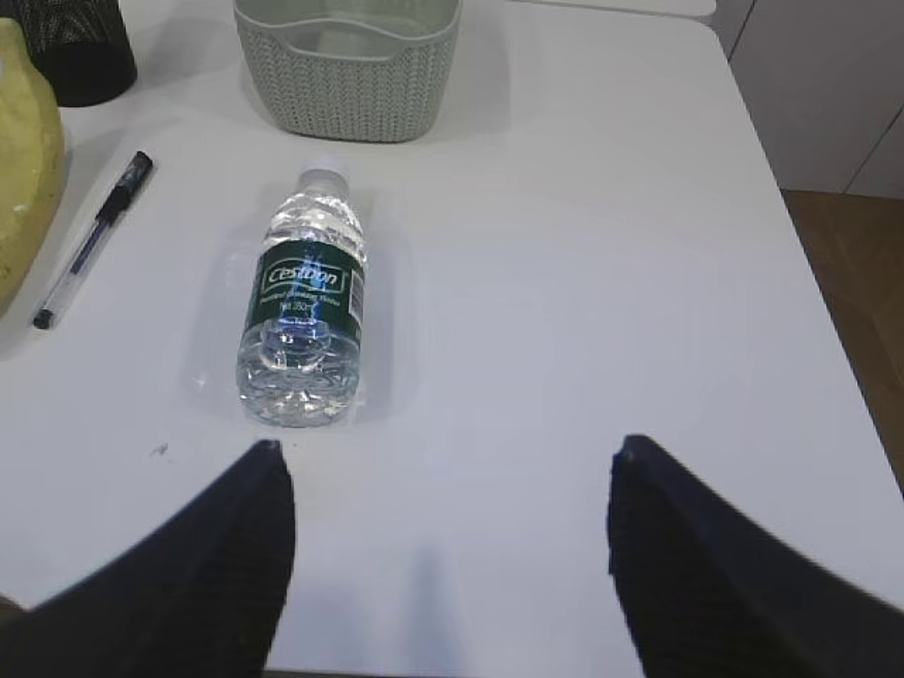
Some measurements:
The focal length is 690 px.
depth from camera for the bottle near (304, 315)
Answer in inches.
13.4 in.
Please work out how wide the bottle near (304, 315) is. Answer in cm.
5.7 cm.
